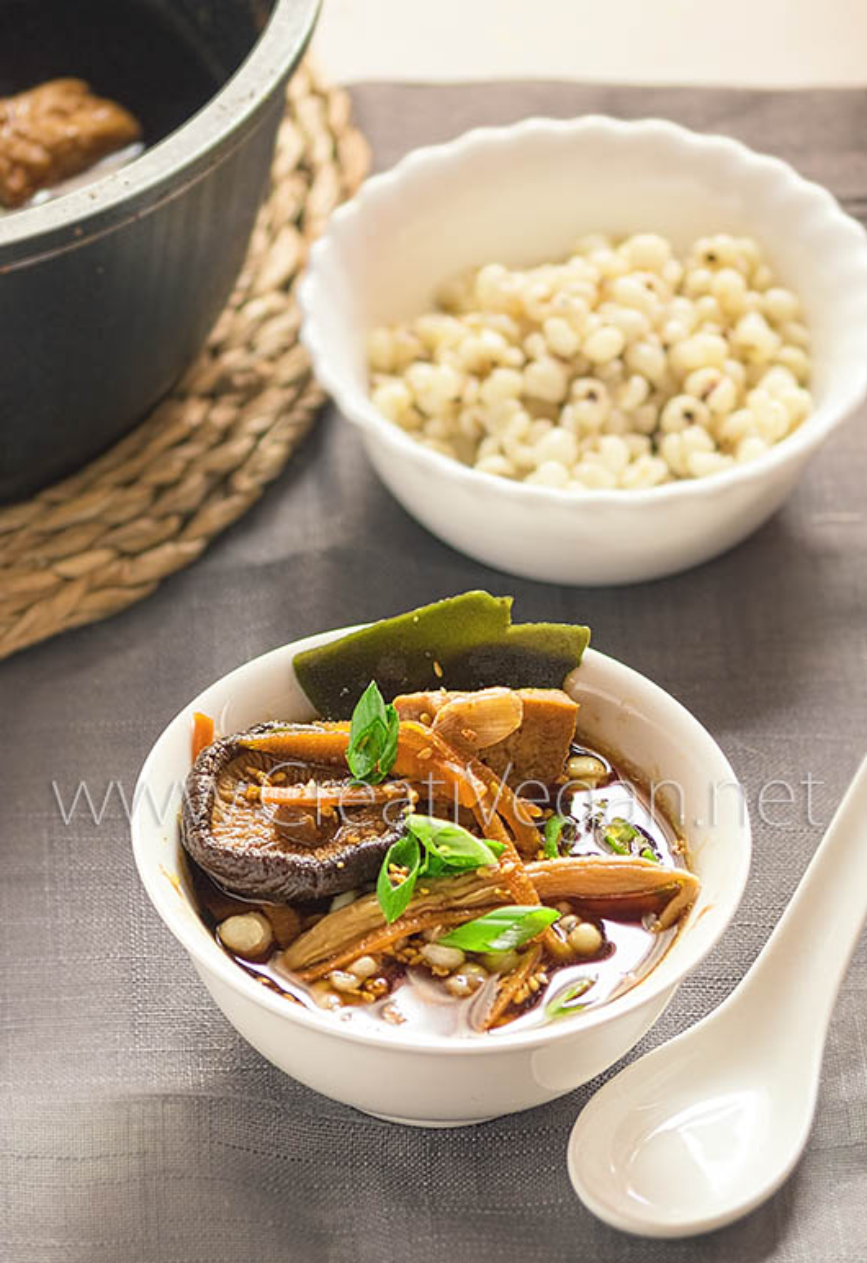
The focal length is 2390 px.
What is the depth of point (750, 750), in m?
0.53
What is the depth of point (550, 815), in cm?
46.2
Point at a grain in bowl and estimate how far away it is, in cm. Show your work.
Position in the image: (604, 364)
Endpoints: (372, 383), (807, 347)
Size in pixels = sqrt((807 - 372)**2 + (383 - 347)**2) = 436 px
Actual size ~ 10.3 cm
Distance = focal length * actual size / size in pixels = 2390 * 10.3 / 436 = 56.5 cm
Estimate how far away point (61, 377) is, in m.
0.53
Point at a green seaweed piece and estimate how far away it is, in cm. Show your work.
Position in the image: (439, 653)
Endpoints: (295, 669), (589, 633)
Size in pixels = sqrt((589 - 295)**2 + (669 - 633)**2) = 296 px
Actual size ~ 5.8 cm
Distance = focal length * actual size / size in pixels = 2390 * 5.8 / 296 = 46.8 cm
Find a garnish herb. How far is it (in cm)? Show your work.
Position in the image: (429, 859)
Endpoints: (377, 887), (501, 843)
Size in pixels = sqrt((501 - 377)**2 + (887 - 843)**2) = 132 px
Actual size ~ 2.4 cm
Distance = focal length * actual size / size in pixels = 2390 * 2.4 / 132 = 43.5 cm
